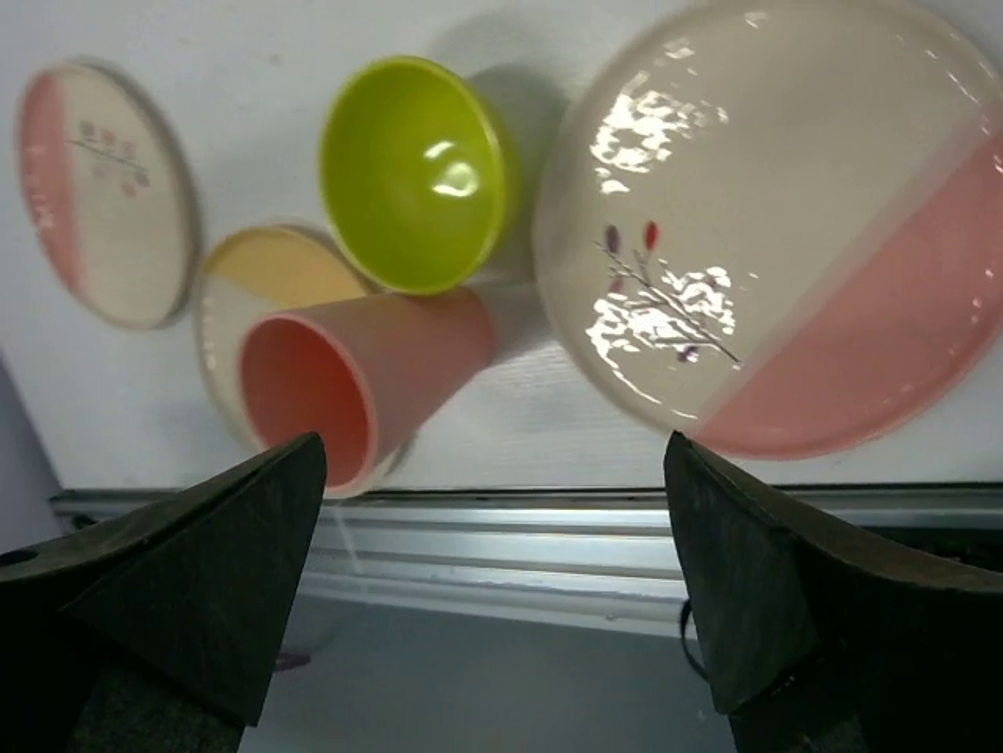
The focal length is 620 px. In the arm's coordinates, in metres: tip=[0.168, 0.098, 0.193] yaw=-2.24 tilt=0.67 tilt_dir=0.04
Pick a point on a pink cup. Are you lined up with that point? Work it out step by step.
Pink cup: at (356, 372)
Spot straight below the gripper: (682, 284)
Error right in the image: about -0.105 m
Error up in the image: about -0.024 m
Image right, in the arm's axes = (cos(yaw), sin(yaw)) = (cos(-2.24), sin(-2.24)) = (-0.620, -0.784)
Image up, in the arm's axes = (-sin(yaw), cos(yaw)) = (0.784, -0.620)
Move = error right * image right + error up * image up = -0.105 * (-0.620, -0.784) + (-0.024) * (0.784, -0.620) = (0.046, 0.097) m
Target = tip + move = (0.168, 0.098) + (0.046, 0.097) = (0.214, 0.195) m
Distance to move = sqrt(0.046^2 + 0.097^2) = 0.107 m
Lined up (within 0.02 m)? 0.107 >= 0.02, so no
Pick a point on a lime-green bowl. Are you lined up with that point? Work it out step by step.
Lime-green bowl: at (419, 165)
Spot straight below the gripper: (682, 284)
Error right in the image: about -0.147 m
Error up in the image: about 0.052 m
Image right, in the arm's axes = (cos(yaw), sin(yaw)) = (cos(-2.24), sin(-2.24)) = (-0.620, -0.784)
Image up, in the arm's axes = (-sin(yaw), cos(yaw)) = (0.784, -0.620)
Move = error right * image right + error up * image up = -0.147 * (-0.620, -0.784) + 0.052 * (0.784, -0.620) = (0.132, 0.083) m
Target = tip + move = (0.168, 0.098) + (0.132, 0.083) = (0.300, 0.181) m
Distance to move = sqrt(0.132^2 + 0.083^2) = 0.156 m
Lined up (within 0.02 m)? 0.156 >= 0.02, so no
